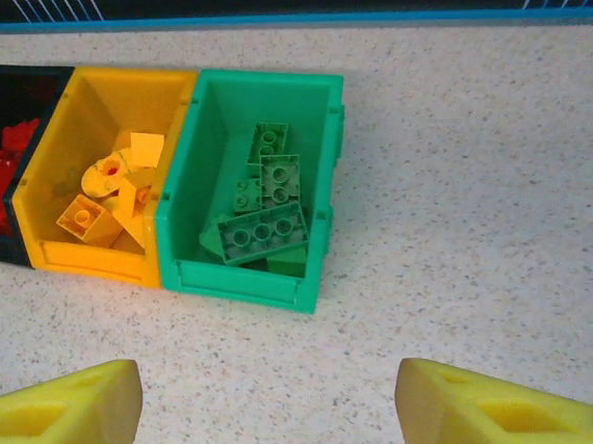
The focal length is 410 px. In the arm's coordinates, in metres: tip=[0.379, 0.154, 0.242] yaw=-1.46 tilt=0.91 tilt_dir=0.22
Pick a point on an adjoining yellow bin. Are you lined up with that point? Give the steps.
Adjoining yellow bin: pixel (108, 103)
Going straight down, the gripper lands at: (309, 410)
Offset right in the picture: about -0.172 m
Offset up in the picture: about 0.264 m
Picture right, in the arm's axes = (cos(yaw), sin(yaw)) = (cos(-1.46), sin(-1.46)) = (0.111, -0.994)
Picture up, in the arm's axes = (-sin(yaw), cos(yaw)) = (0.994, 0.111)
Move = offset right * picture right + offset up * picture up = -0.172 * (0.111, -0.994) + 0.264 * (0.994, 0.111) = (0.243, 0.200) m
Goal = tip + move = (0.379, 0.154) + (0.243, 0.200) = (0.622, 0.354) m
Length of the move = sqrt(0.243^2 + 0.200^2) = 0.315 m
Lined up (within 0.02 m)? 0.315 >= 0.02, so no
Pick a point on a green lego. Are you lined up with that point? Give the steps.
Green lego: pixel (256, 235)
Going straight down, the gripper lands at: (309, 410)
Offset right in the picture: about -0.030 m
Offset up in the picture: about 0.117 m
Picture right, in the arm's axes = (cos(yaw), sin(yaw)) = (cos(-1.46), sin(-1.46)) = (0.111, -0.994)
Picture up, in the arm's axes = (-sin(yaw), cos(yaw)) = (0.994, 0.111)
Move = offset right * picture right + offset up * picture up = -0.030 * (0.111, -0.994) + 0.117 * (0.994, 0.111) = (0.113, 0.043) m
Goal = tip + move = (0.379, 0.154) + (0.113, 0.043) = (0.492, 0.197) m
Length of the move = sqrt(0.113^2 + 0.043^2) = 0.121 m
Lined up (within 0.02 m)? 0.121 >= 0.02, so no
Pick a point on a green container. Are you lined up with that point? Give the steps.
Green container: pixel (233, 101)
Going straight down, the gripper lands at: (309, 410)
Offset right in the picture: about -0.051 m
Offset up in the picture: about 0.246 m
Picture right, in the arm's axes = (cos(yaw), sin(yaw)) = (cos(-1.46), sin(-1.46)) = (0.111, -0.994)
Picture up, in the arm's axes = (-sin(yaw), cos(yaw)) = (0.994, 0.111)
Move = offset right * picture right + offset up * picture up = -0.051 * (0.111, -0.994) + 0.246 * (0.994, 0.111) = (0.239, 0.078) m
Goal = tip + move = (0.379, 0.154) + (0.239, 0.078) = (0.618, 0.232) m
Length of the move = sqrt(0.239^2 + 0.078^2) = 0.251 m
Lined up (within 0.02 m)? 0.251 >= 0.02, so no
